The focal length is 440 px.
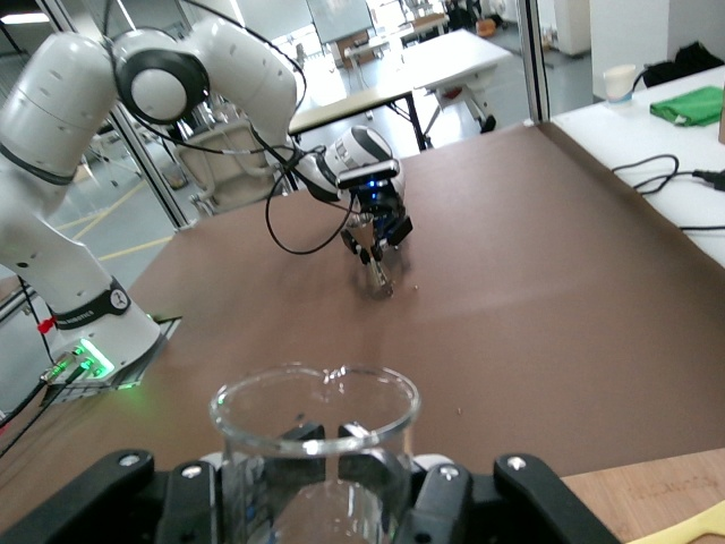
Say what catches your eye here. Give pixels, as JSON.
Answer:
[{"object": "clear beaker", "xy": [315, 438]}]

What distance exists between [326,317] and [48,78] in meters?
0.534

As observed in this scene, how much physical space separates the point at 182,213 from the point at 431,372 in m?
1.161

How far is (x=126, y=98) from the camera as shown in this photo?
24.18 inches

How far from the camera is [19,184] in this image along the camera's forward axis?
25.92 inches

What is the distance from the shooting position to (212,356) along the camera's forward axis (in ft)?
2.566

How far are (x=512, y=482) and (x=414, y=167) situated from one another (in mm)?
1204

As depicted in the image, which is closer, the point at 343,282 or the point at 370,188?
the point at 370,188

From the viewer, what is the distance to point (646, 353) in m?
0.506

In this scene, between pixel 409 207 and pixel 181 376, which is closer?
pixel 181 376

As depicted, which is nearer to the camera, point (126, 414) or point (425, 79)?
point (126, 414)

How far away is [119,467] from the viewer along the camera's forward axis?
10.0cm

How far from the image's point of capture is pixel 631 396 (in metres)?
0.467

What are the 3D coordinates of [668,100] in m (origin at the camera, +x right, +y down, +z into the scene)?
(0.727, -0.416, 1.039)

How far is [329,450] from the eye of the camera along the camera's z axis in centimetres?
10.2

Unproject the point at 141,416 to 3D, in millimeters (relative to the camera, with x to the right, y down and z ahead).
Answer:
(-362, 230, 703)

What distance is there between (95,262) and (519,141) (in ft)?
3.361

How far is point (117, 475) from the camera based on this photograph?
0.320 ft
